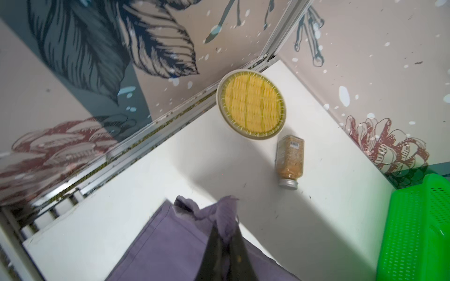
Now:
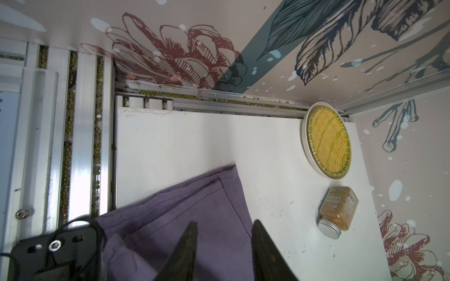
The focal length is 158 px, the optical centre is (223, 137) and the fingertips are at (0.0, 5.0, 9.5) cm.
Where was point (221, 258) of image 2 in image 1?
out of view
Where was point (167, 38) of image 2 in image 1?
[7, 167]
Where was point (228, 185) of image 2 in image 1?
[166, 224]
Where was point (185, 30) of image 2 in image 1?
[10, 153]
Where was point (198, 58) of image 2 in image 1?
[63, 148]
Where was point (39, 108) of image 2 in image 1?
out of view
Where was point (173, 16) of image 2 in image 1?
out of view
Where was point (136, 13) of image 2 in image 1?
out of view
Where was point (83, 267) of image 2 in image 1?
out of view
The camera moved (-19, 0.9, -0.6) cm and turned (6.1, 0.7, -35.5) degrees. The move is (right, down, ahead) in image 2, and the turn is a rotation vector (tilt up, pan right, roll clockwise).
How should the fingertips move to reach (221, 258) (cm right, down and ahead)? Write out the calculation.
Match in image 1: out of view, so can't triangulate
Depth by eye ≈ 26.0 cm
Right of the camera ≈ -0.5 cm
Down from the camera ≈ 18.7 cm
From the fingertips = (right, down, depth) - fingertips = (-0.5, 18.7, 26.0) - (0.0, 5.0, 9.5) = (-0.5, 13.7, 16.5) cm
Is that point where the fingertips would close? no
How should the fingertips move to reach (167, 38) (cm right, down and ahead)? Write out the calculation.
Match in image 1: (7, 167)
Lens distortion: small
Corrected for the turn = (7, 167) rotated by (-6.1, -0.7, 35.5) degrees = (23, 51)
Shift in x = 23 - 167 = -144 px
Pixels from centre = 23 - 223 = -200 px
Depth = (focal length · move right - pixels from centre · move ahead) / shift = (158 · (-19) - (-200) · (-0.6)) / (-144) = (-3002 - 120) / (-144) = -3122 / (-144) = 21.7 cm
Right of the camera ≈ -7.8 cm
Down from the camera ≈ -12.7 cm
From the fingertips = (right, down, depth) - fingertips = (-7.8, -12.7, 21.7) - (0.0, 5.0, 9.5) = (-7.8, -17.7, 12.2) cm
Is that point where the fingertips would close? no
